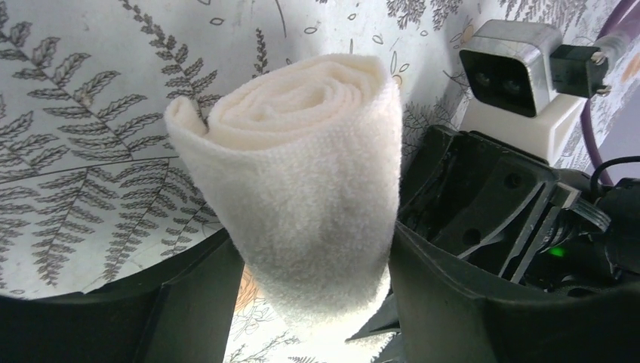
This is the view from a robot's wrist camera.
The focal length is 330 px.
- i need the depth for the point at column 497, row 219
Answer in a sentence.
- Relative to the camera, the point at column 497, row 219 sits at a depth of 155 millimetres.
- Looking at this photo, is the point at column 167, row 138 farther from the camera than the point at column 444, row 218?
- Nope
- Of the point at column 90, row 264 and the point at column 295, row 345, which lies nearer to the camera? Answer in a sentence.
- Depth-wise, of the point at column 90, row 264 and the point at column 295, row 345, the nearer is the point at column 90, row 264.
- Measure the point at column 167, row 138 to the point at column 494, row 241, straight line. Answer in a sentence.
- The point at column 494, row 241 lies at a distance from the point at column 167, row 138 of about 158 millimetres.
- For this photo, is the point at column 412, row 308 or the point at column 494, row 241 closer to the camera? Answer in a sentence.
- Between the point at column 412, row 308 and the point at column 494, row 241, the one closer to the camera is the point at column 412, row 308.
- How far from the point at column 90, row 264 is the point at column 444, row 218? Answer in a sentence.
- The 3D distance between the point at column 444, row 218 and the point at column 90, row 264 comes to 178 millimetres.
